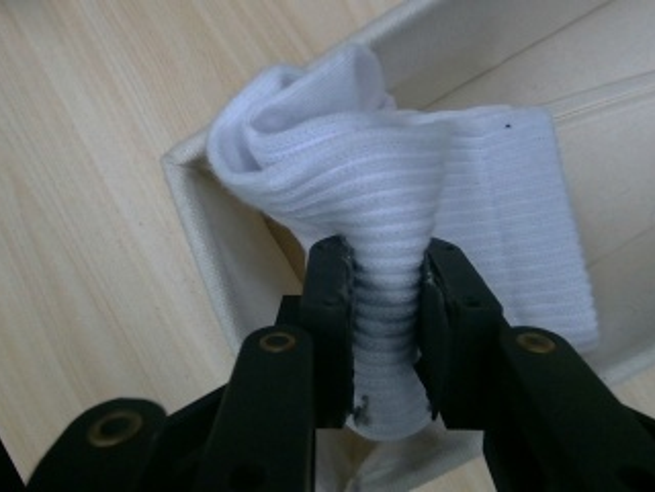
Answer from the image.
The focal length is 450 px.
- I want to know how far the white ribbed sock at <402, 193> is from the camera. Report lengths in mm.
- Approximately 91 mm.
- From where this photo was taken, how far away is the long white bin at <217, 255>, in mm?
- Approximately 108 mm.
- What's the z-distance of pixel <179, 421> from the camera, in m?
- Approximately 0.065 m.
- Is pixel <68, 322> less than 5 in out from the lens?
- No.
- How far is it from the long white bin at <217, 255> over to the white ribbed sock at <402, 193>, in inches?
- Approximately 1.8 in.
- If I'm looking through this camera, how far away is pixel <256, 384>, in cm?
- Approximately 6.2 cm.
